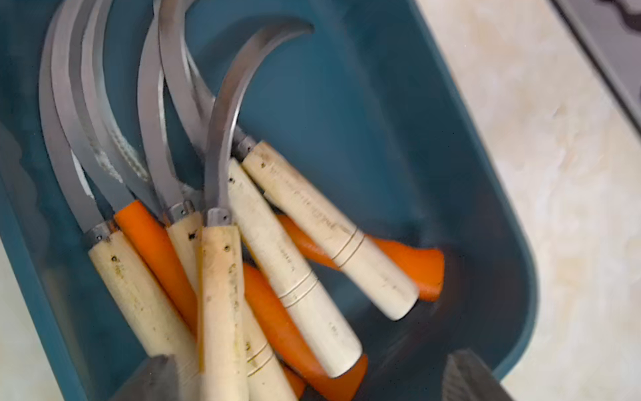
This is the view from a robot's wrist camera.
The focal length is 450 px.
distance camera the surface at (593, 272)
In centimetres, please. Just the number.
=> 40.1
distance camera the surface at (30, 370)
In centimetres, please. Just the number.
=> 23.7
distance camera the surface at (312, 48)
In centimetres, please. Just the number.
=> 30.8
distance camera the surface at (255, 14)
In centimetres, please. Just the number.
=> 29.4
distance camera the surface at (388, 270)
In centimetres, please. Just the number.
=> 26.6
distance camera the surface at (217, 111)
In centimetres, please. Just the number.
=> 24.0
